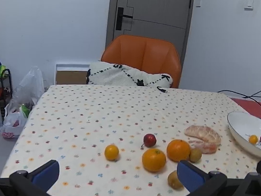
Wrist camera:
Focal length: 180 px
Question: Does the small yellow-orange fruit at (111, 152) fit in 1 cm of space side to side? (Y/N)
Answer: N

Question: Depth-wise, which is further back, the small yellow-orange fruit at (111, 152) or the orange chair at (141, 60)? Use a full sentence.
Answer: For the small yellow-orange fruit at (111, 152) versus the orange chair at (141, 60), the deeper object is the orange chair.

